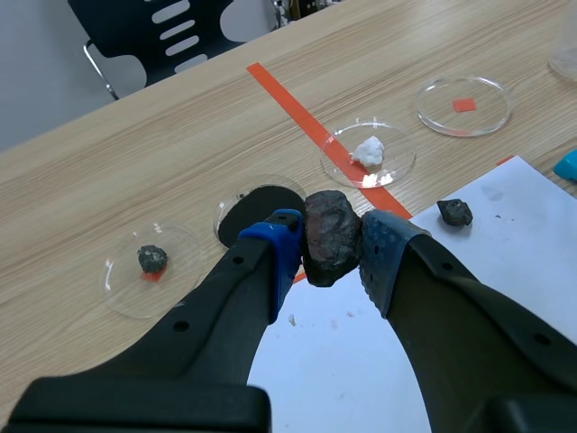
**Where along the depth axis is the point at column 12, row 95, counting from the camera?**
92.6 centimeters

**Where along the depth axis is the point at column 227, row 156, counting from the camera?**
38.5 centimeters

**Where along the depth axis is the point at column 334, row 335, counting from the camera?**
25.4 centimeters

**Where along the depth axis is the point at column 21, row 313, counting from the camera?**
31.0 centimeters

